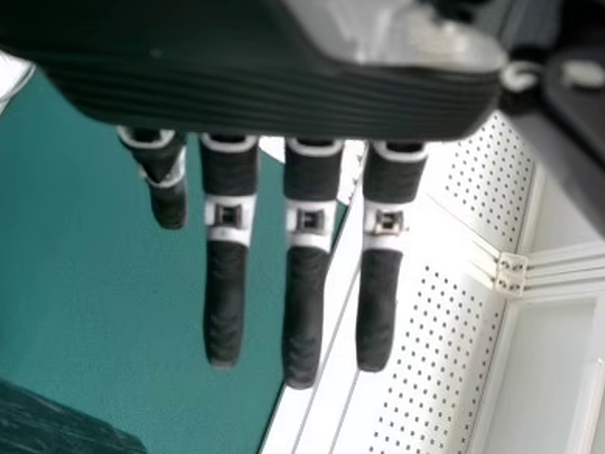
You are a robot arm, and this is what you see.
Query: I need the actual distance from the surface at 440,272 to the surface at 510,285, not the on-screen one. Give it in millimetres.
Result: 114mm
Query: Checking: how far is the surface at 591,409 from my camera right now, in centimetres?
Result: 58.2cm
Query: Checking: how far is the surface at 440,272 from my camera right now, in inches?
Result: 28.9in
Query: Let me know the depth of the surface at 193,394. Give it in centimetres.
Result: 61.1cm
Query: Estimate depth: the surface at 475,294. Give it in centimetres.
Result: 75.2cm
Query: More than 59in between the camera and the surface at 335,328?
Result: no
